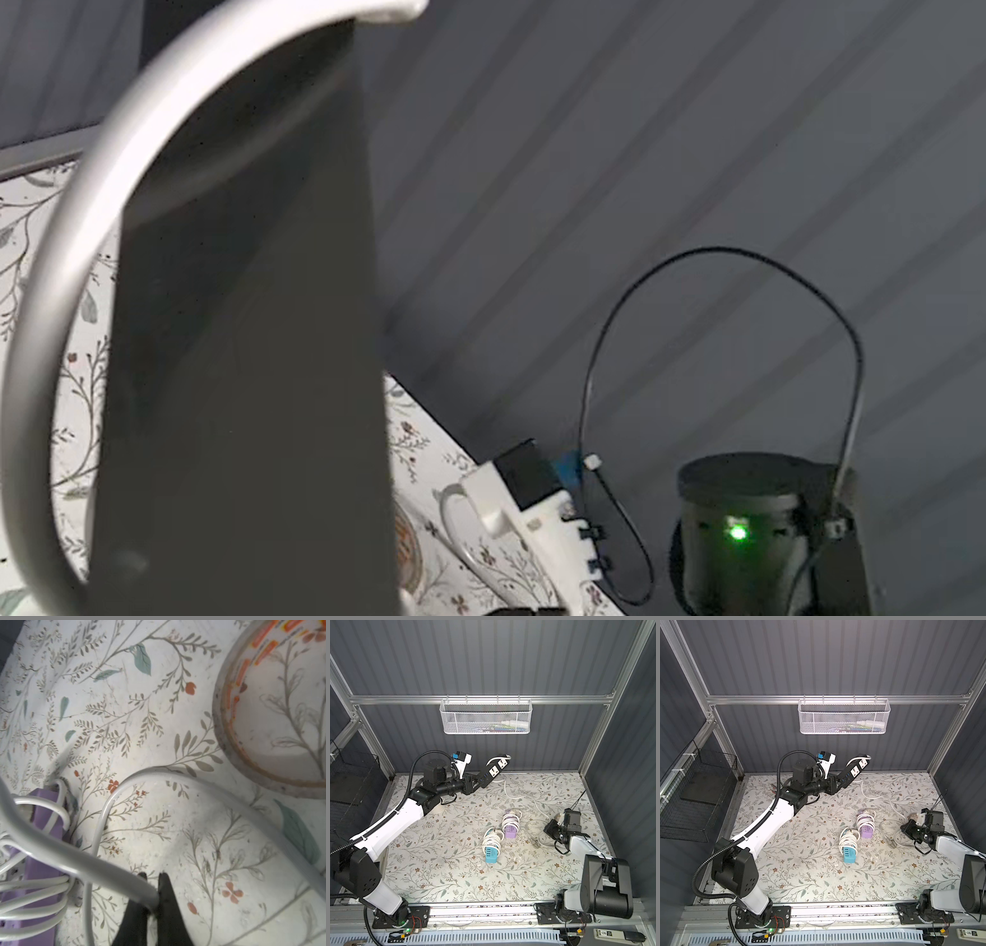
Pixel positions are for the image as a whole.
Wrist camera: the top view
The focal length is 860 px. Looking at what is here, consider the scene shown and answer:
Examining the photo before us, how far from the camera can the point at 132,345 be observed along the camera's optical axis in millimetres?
86

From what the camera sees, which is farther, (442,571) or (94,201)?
(442,571)

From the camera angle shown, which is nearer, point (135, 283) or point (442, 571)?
point (135, 283)

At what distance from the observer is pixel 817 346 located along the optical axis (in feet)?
2.194

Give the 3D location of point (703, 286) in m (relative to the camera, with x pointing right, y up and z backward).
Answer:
(0.135, 0.014, -0.677)

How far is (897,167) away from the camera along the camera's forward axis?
24.52 inches

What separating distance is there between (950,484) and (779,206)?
20.2 centimetres

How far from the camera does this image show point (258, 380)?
8.8cm

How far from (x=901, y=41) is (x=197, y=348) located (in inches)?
23.39

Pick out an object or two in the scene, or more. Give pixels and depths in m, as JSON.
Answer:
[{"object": "strip", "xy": [37, 352], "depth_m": 0.087}]

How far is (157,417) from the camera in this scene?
0.083 m

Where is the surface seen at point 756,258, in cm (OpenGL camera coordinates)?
(16.4, 3.0, -66.1)

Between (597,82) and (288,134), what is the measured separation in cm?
56.9

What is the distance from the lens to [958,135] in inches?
24.00

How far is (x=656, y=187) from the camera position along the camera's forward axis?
0.665 meters

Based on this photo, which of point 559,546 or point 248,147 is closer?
point 248,147

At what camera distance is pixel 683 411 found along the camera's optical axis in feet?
2.327
